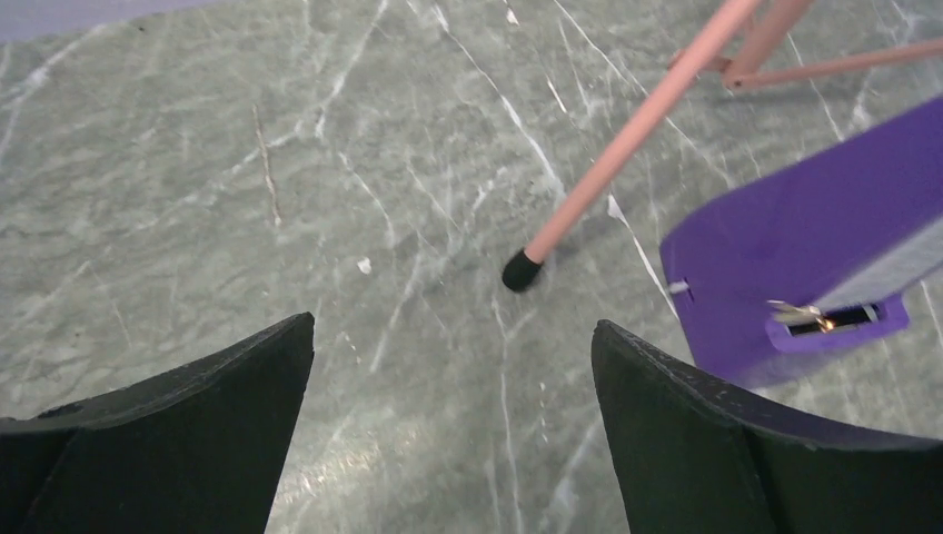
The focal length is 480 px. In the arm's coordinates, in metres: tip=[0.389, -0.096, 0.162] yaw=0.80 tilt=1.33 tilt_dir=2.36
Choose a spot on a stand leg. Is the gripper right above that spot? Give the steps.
Stand leg: at (522, 269)
Spot straight below the gripper: (448, 407)
Gap right in the picture ≈ 0.042 m
Gap up in the picture ≈ 0.079 m
Picture right, in the arm's axes = (cos(yaw), sin(yaw)) = (cos(0.80), sin(0.80)) = (0.697, 0.717)
Picture up, in the arm's axes = (-sin(yaw), cos(yaw)) = (-0.717, 0.697)
Move = gap right * picture right + gap up * picture up = 0.042 * (0.697, 0.717) + 0.079 * (-0.717, 0.697) = (-0.027, 0.085) m
Goal = tip + move = (0.389, -0.096) + (-0.027, 0.085) = (0.362, -0.011) m
Length of the move = sqrt((-0.027)^2 + 0.085^2) = 0.089 m
Lined up (within 0.02 m)? 0.089 >= 0.02, so no
